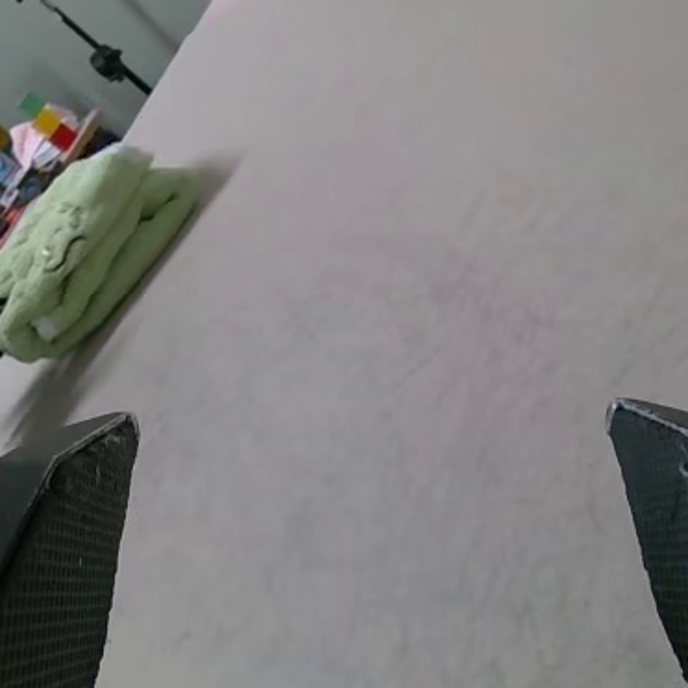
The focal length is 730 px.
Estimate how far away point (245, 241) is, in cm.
36.3
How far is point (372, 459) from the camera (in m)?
0.21
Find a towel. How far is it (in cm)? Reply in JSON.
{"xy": [93, 233], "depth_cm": 43.2}
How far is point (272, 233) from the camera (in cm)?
34.1
